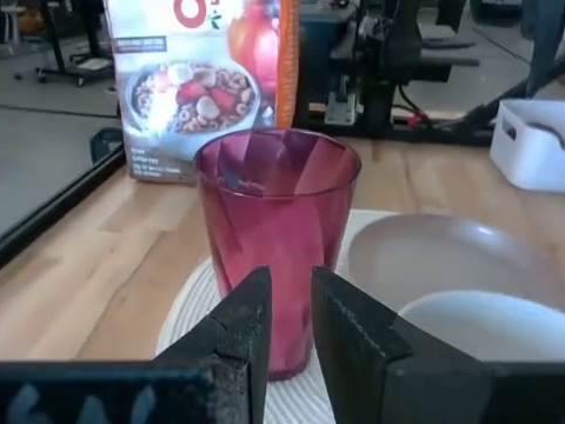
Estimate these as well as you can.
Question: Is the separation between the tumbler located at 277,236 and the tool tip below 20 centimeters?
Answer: yes

